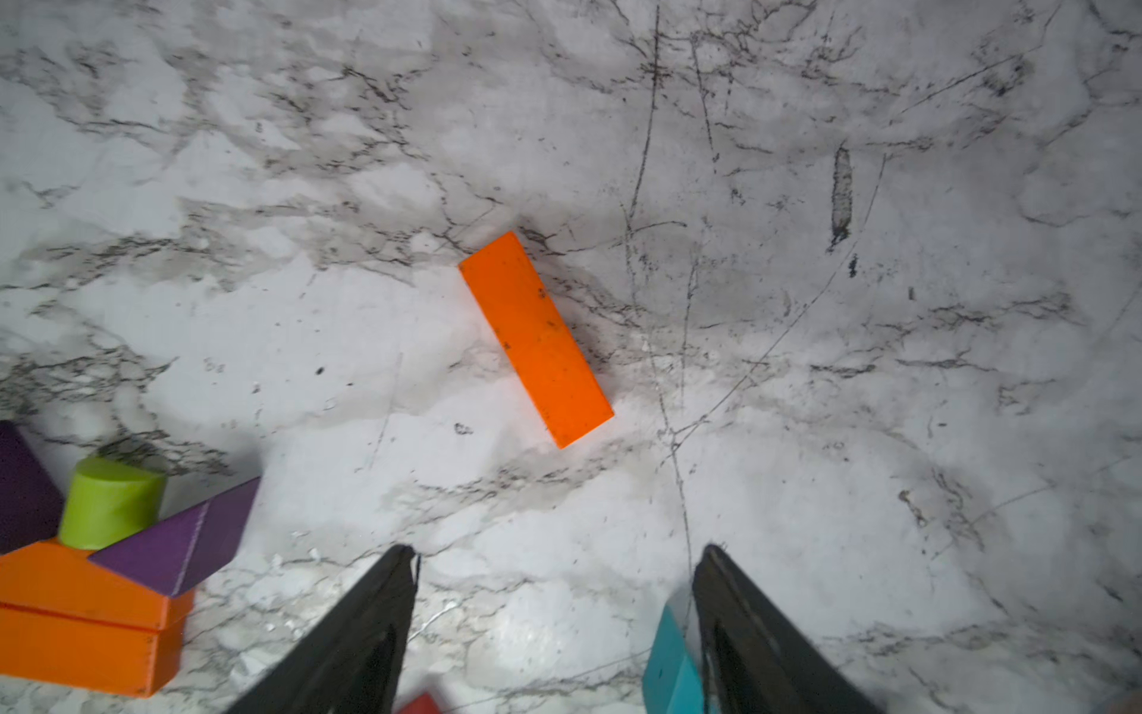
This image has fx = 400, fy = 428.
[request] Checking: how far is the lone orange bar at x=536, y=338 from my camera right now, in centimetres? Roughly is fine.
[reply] About 18cm
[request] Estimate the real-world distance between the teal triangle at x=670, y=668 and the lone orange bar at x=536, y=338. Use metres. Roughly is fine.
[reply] About 0.14m
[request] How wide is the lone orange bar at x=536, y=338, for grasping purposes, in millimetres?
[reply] About 29mm
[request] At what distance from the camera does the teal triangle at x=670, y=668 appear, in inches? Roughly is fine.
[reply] About 7in
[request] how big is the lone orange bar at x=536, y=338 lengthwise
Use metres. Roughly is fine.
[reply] About 0.09m
